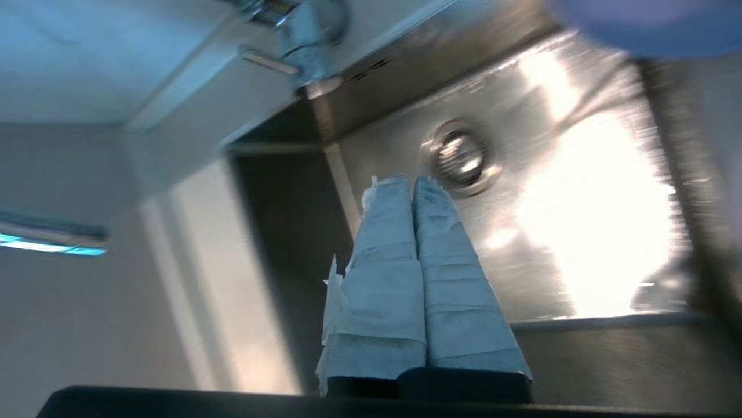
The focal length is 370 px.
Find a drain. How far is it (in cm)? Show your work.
Pixel: (465, 158)
Opposite edges: (441, 126), (486, 187)
Apparent span = √((486 - 441)² + (187 - 126)²) = 76 px
True span ≈ 11.7 cm
Distance = focal length × true span / apparent span = 370 × 11.7 / 76 = 57.0 cm
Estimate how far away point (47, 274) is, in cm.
49.0
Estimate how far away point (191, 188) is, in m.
0.593
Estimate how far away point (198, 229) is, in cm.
60.2
